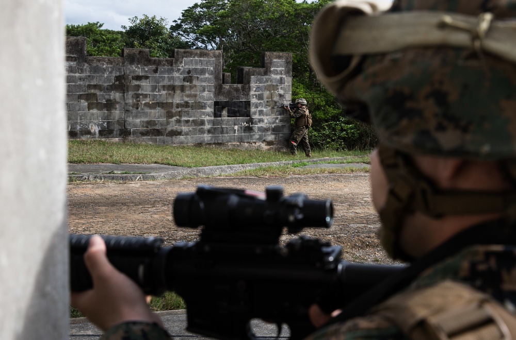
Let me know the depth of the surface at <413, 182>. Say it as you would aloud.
Eighty-three centimetres.
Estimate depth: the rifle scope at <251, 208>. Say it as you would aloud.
Eighty-seven centimetres.
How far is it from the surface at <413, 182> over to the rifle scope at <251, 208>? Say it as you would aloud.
Fifteen centimetres.
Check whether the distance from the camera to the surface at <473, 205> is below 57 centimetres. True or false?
False.
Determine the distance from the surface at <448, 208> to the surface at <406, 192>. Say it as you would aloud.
Four centimetres.
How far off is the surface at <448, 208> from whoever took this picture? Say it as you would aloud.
Eighty-two centimetres.
